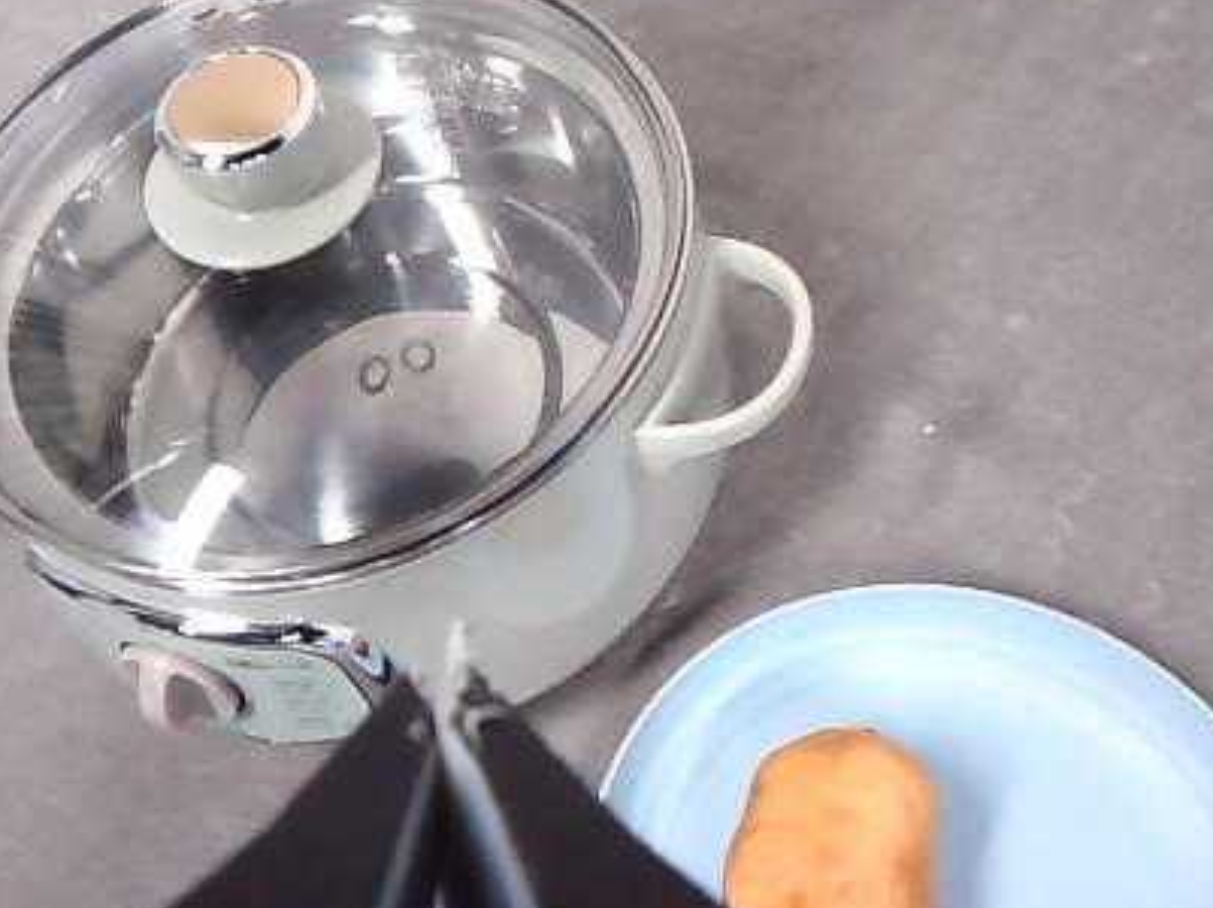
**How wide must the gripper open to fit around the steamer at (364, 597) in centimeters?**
23.5 cm

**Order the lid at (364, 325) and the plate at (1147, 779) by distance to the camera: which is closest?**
the plate

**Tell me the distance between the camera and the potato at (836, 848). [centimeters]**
36.7 cm

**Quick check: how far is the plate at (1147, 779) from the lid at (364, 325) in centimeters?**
30.7 cm

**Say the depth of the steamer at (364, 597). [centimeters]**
36.7 cm

